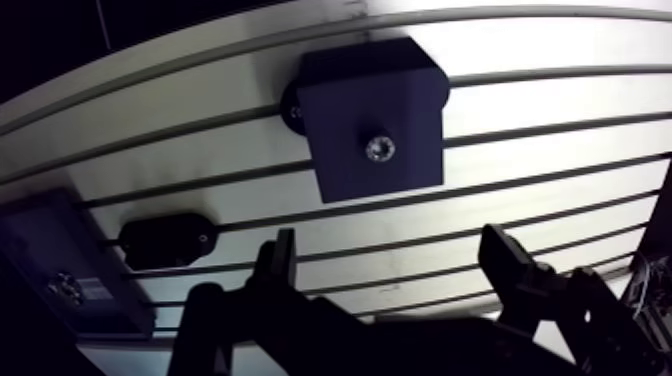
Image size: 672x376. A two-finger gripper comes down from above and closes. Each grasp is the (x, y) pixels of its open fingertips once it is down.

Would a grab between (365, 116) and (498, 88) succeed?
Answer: No

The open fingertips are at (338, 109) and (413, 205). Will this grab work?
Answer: No

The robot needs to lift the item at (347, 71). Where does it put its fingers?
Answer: [[314, 183], [445, 139]]

